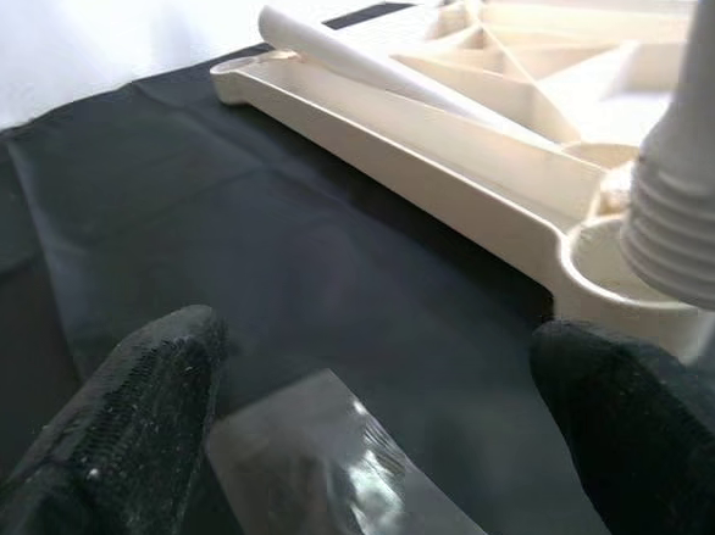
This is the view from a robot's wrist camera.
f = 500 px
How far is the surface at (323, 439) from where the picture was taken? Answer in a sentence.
The distance between the lens and the surface at (323, 439) is 7 in.
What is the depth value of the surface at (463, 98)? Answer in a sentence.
The image puts the surface at (463, 98) at a depth of 13 in.
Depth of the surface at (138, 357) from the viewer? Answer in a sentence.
The estimated depth of the surface at (138, 357) from the camera is 3 in.
